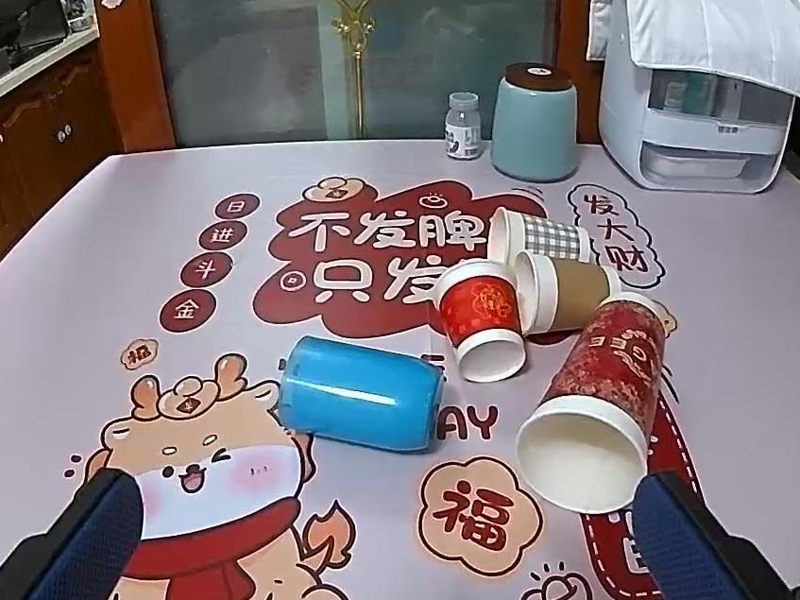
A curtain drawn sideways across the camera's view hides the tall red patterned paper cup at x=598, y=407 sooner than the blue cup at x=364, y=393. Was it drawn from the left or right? Right
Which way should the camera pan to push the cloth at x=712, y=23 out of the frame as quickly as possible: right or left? Left
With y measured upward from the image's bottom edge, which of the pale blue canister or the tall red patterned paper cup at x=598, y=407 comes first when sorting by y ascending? The tall red patterned paper cup
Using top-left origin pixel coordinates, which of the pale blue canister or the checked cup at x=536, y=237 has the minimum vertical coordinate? The pale blue canister
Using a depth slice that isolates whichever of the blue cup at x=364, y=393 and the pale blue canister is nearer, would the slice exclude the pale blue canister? Yes
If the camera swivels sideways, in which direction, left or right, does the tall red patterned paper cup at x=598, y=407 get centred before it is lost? Right
